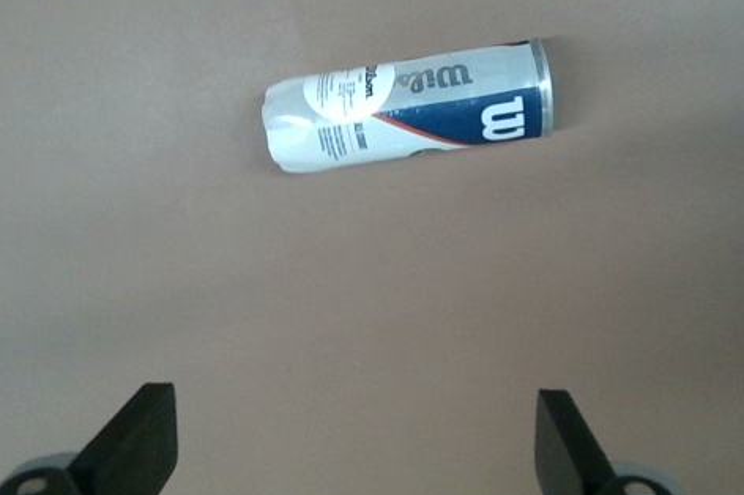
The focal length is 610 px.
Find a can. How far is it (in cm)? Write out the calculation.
Pixel: (487, 95)
Opposite edges: (266, 130), (551, 86)
Size in the image = sqrt((551 - 266)**2 + (130 - 86)**2) = 288 px
Real size ~ 21.0 cm
Distance = focal length * real size / size in the image = 610 * 21.0 / 288 = 44.5 cm
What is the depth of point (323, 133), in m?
0.45
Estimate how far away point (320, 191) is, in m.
0.54
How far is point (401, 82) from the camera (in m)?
0.45
